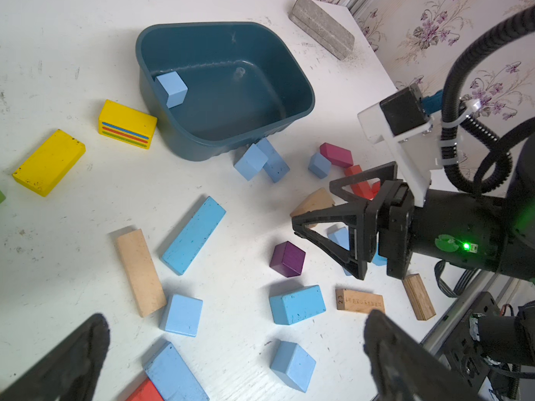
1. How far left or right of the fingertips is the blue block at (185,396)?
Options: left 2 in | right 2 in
left 2 in
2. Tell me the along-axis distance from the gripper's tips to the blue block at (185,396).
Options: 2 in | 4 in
2 in
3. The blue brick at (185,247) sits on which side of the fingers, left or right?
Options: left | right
left
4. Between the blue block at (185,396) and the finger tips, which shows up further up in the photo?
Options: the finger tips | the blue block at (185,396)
the finger tips
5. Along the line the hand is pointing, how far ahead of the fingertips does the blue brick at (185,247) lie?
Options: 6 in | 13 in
6 in
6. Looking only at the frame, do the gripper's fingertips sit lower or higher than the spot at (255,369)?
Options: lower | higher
higher
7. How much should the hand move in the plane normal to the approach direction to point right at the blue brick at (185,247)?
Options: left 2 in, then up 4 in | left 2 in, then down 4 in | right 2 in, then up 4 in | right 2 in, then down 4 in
left 2 in, then down 4 in
